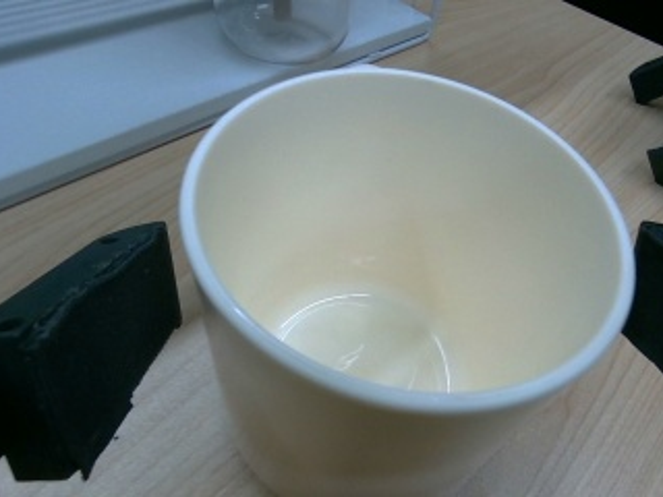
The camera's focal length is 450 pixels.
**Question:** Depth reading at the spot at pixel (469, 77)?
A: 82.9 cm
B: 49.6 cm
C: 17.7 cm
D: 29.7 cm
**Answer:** D

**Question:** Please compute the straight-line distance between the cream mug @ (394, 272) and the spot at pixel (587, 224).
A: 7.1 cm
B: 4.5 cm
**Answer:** A

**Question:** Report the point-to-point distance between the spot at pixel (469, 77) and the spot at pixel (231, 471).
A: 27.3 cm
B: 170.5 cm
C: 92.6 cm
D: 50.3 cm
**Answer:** A

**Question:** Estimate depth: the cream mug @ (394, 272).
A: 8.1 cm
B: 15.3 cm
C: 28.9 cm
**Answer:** B

